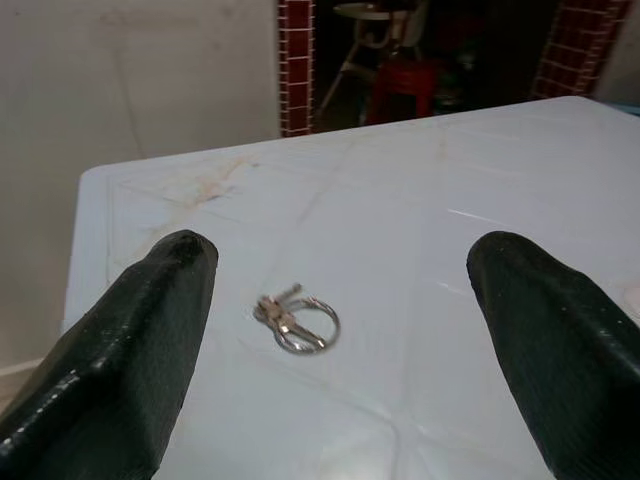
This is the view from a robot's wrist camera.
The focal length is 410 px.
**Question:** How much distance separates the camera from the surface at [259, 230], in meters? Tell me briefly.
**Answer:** The depth is 0.350 meters.

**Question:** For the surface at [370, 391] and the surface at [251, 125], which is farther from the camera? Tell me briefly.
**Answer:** The surface at [251, 125], I'd say.

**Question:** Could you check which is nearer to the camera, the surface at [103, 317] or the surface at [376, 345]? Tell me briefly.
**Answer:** The nearer one is the surface at [103, 317].

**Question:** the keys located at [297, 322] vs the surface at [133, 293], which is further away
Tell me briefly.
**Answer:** Looks like the keys located at [297, 322].

